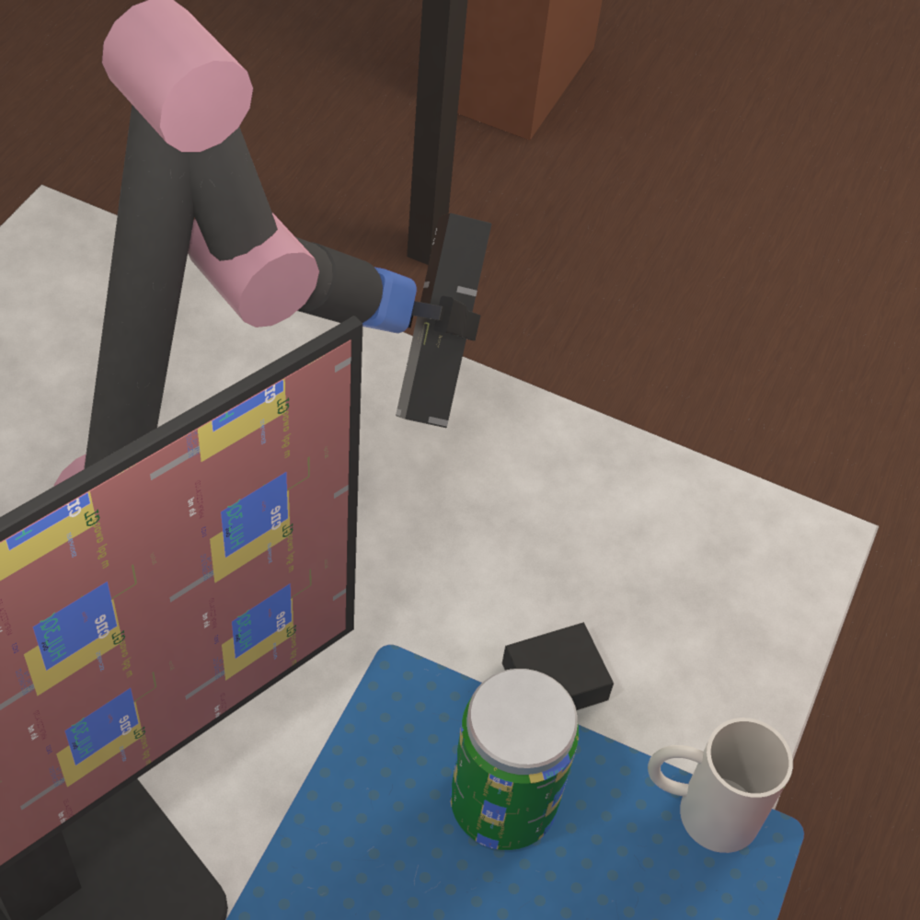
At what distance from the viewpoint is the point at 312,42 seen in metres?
3.112

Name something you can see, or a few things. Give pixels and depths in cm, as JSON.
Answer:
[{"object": "mug", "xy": [742, 767], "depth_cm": 120.0}]

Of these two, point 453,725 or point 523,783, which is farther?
point 453,725

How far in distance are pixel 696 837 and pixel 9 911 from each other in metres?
0.530

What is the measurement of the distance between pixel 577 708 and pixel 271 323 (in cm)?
43.3

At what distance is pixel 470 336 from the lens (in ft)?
4.284

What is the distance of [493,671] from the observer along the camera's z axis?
50.21 inches

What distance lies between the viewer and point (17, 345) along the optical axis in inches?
57.31

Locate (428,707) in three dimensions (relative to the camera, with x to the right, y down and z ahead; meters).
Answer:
(-0.027, 0.208, 1.249)

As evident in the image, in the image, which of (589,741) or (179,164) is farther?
(589,741)

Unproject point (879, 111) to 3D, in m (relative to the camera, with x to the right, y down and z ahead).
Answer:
(0.881, -0.732, 3.111)

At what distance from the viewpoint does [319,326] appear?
4.919 feet

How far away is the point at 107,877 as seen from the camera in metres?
1.131

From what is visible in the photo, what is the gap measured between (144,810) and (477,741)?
0.287 meters

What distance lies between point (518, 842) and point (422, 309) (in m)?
0.435

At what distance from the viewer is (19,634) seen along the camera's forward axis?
32.39 inches

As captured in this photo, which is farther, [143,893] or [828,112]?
[828,112]

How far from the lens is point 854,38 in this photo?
325.8 cm
